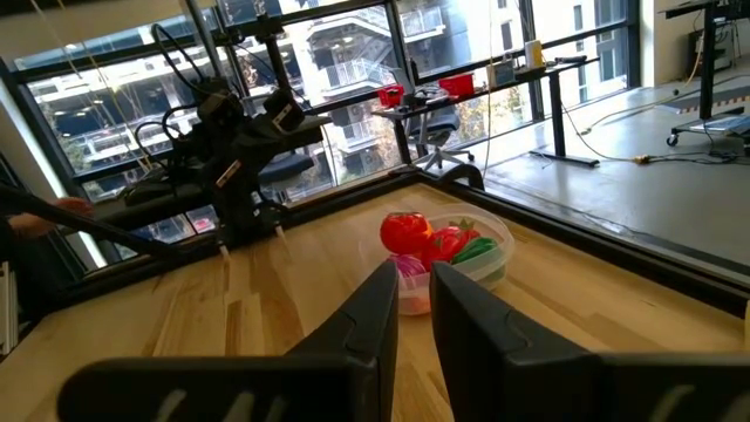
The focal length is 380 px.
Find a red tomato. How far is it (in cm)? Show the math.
Location: (404, 227)
Edge pixels: (380, 233), (431, 233)
Span in the image = 431 − 380 = 51 px
Physical span ≈ 5.9 cm
Distance from the camera = focal length × physical span / span in the image = 380 × 5.9 / 51 = 44.0 cm
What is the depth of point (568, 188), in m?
2.784
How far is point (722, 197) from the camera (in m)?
2.153
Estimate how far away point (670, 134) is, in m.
3.099
